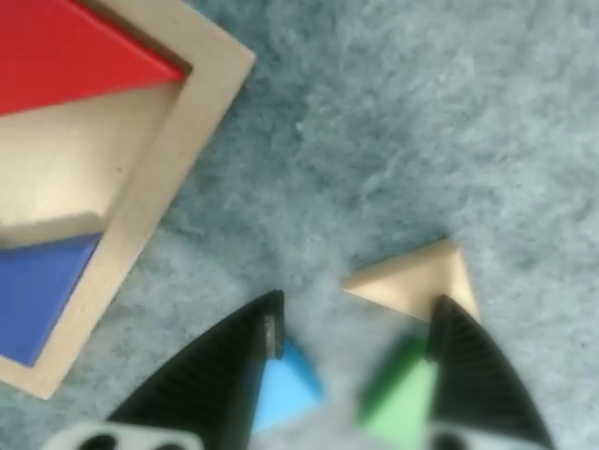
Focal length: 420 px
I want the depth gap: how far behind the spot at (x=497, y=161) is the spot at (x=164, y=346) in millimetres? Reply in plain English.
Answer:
The spot at (x=164, y=346) is more remote from the camera than the spot at (x=497, y=161) by 24 mm.
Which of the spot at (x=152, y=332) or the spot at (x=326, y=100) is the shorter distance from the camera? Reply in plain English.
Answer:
Measured from the camera, the closer of the spot at (x=152, y=332) and the spot at (x=326, y=100) is the spot at (x=326, y=100).
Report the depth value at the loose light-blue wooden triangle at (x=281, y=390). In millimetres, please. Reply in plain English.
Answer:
Looking through the camera, the loose light-blue wooden triangle at (x=281, y=390) is about 131 mm away.
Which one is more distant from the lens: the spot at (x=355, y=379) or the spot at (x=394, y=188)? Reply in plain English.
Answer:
Measured from the camera, the farther of the spot at (x=355, y=379) and the spot at (x=394, y=188) is the spot at (x=355, y=379).
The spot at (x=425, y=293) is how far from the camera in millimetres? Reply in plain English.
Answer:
The spot at (x=425, y=293) lies at roughly 117 mm from the camera.
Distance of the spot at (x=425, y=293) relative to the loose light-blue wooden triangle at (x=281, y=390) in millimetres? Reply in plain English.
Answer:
A string stretched from the loose light-blue wooden triangle at (x=281, y=390) to the spot at (x=425, y=293) would measure 54 mm.
